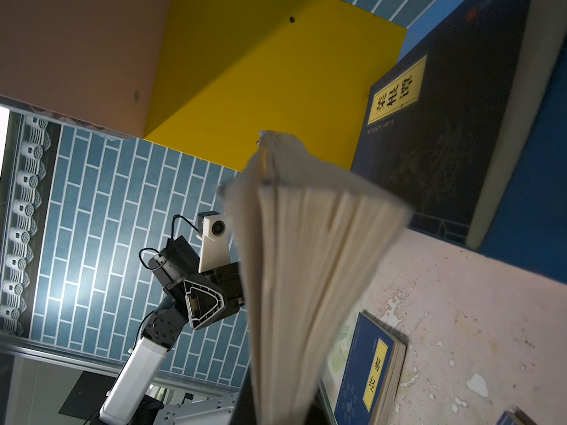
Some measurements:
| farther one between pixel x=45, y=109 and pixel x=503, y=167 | pixel x=45, y=109 |
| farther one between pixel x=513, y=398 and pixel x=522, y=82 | pixel x=513, y=398 |
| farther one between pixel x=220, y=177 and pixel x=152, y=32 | pixel x=220, y=177 |
